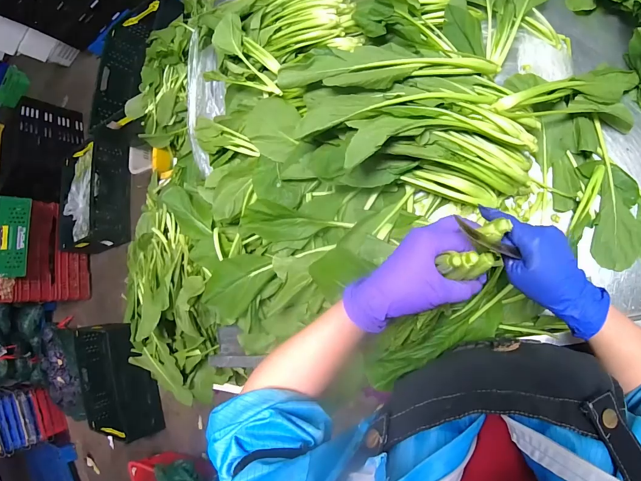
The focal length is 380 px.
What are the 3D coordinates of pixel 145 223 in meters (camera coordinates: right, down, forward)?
(-0.486, -0.055, 0.963)

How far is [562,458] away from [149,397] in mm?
1915

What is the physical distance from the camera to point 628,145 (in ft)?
1.417

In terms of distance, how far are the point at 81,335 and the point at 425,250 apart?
2.079m

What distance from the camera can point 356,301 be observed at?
12.96 inches

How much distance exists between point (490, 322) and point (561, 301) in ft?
0.568

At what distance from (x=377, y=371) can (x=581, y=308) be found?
0.260 metres

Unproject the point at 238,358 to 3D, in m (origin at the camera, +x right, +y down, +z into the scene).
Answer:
(-0.149, 0.207, 0.634)

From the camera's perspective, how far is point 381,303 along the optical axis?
0.322 meters

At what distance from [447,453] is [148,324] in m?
0.769

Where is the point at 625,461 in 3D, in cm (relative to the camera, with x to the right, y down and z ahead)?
(19.6, 13.9, 15.0)

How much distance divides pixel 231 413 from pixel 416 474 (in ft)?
0.638

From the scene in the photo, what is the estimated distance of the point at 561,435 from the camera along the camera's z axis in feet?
0.604

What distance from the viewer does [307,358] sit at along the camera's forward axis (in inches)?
13.78

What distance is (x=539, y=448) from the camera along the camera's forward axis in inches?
6.77

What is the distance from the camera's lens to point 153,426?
1642 millimetres

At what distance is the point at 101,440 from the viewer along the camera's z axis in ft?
6.360

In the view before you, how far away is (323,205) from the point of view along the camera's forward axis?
58.5 centimetres
